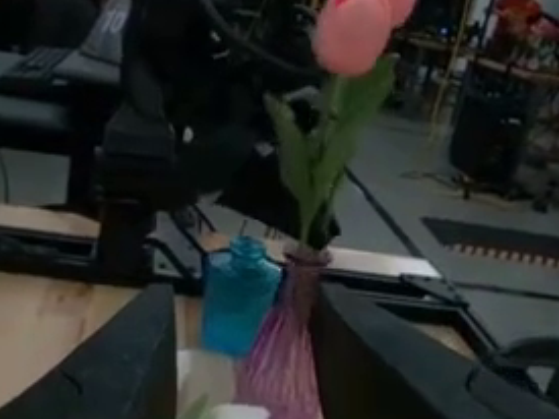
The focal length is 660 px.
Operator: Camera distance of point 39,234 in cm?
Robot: Approximately 69.9 cm.
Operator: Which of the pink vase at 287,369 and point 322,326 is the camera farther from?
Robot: The pink vase at 287,369.
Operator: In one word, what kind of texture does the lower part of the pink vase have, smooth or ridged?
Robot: Ridged
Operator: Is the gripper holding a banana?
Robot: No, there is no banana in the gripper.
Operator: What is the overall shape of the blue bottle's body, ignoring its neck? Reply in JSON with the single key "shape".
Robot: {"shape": "rectangular"}
